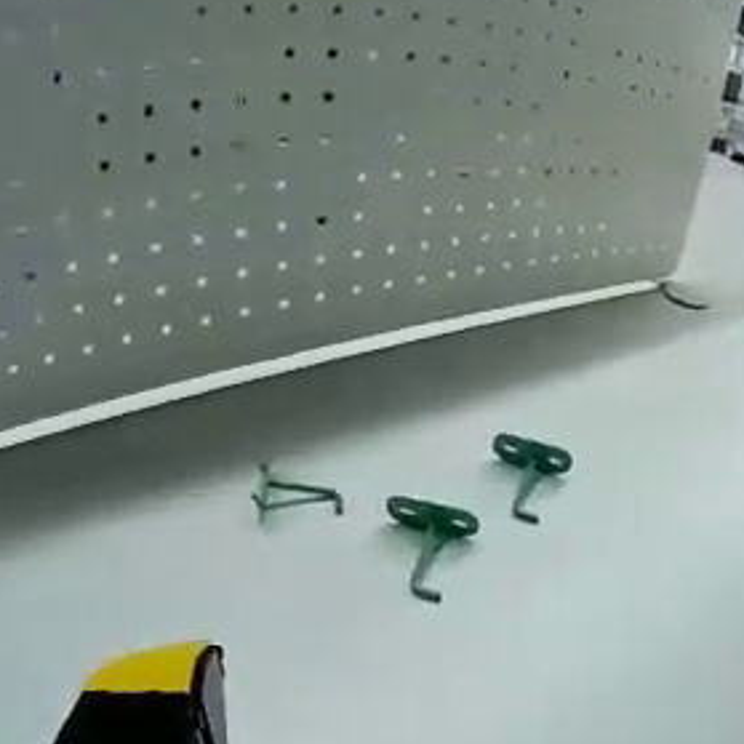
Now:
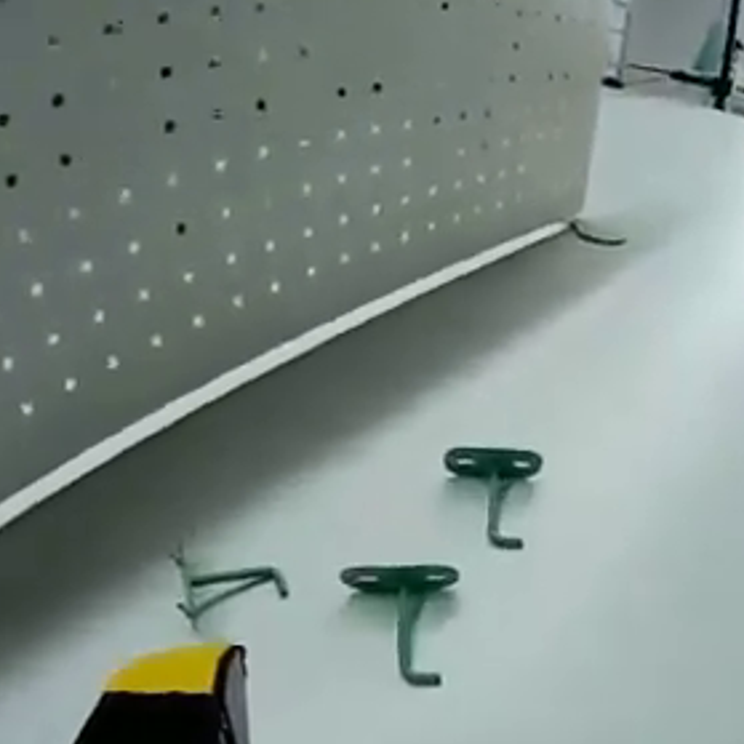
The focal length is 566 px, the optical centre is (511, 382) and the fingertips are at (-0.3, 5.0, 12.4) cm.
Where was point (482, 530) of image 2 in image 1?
[509, 503]
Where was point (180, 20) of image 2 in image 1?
[328, 56]
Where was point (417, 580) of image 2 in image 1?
[444, 521]
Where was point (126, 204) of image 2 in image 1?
[246, 196]
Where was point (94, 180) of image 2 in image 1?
[221, 171]
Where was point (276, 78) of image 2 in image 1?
[409, 116]
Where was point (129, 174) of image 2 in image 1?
[255, 172]
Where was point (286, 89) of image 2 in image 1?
[418, 126]
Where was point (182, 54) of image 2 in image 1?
[326, 83]
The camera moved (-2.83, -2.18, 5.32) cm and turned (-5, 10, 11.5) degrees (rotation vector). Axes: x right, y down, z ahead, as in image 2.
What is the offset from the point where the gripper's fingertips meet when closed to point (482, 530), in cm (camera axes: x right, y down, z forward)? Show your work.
Match in image 1: (509, 503)
Lens distortion: small
With the camera's turn undone = (509, 503) rotated by (5, -10, -11.5) degrees = (430, 461)
Parallax in y = 461 - 530 = -69 px
Pixels from centre = 461 - 382 = 79 px
Depth = (focal length * move down - pixels from centre * move ahead) / parallax = (566 * (-2.18) - 79 * 5.32) / (-69) = (-1233.88 - 420.28) / (-69) = -1654.16 / (-69) = 24.0 cm
Right of the camera ~ -1.3 cm
Down from the camera ~ 6.4 cm
From the fingertips = (right, down, depth) - fingertips = (-1.3, 6.4, 24.0) - (-0.3, 5.0, 12.4) = (-1.0, 1.4, 11.6) cm
Between the fingers? no
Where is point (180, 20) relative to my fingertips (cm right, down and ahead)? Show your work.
Match in image 1: (328, 56)
Lens distortion: too large to triangulate
Estimated depth ~ 17.7 cm
Right of the camera ~ -14.5 cm
Down from the camera ~ -15.8 cm
From the fingertips = (right, down, depth) - fingertips = (-14.5, -15.8, 17.7) - (-0.3, 5.0, 12.4) = (-14.2, -20.8, 5.3) cm
Between the fingers? no
